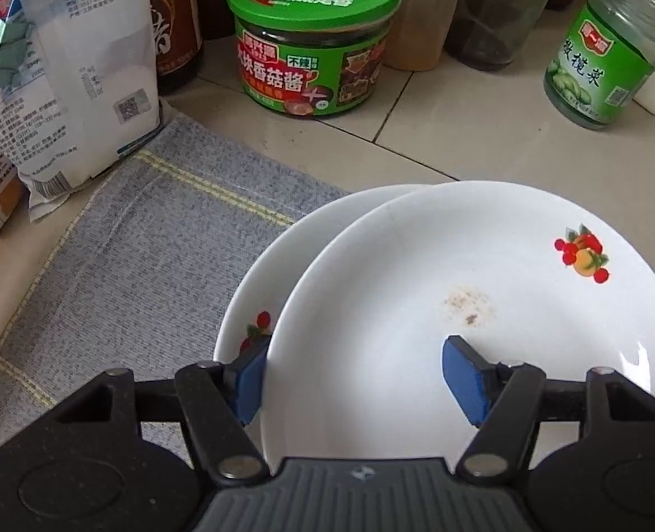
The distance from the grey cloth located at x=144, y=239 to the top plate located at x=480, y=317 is 17.0 centimetres.
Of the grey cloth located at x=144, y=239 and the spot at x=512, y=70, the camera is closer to the grey cloth located at x=144, y=239.
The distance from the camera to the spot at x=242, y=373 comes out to 10.9 centimetres.
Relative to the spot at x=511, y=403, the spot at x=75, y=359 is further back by 10.0 centimetres.
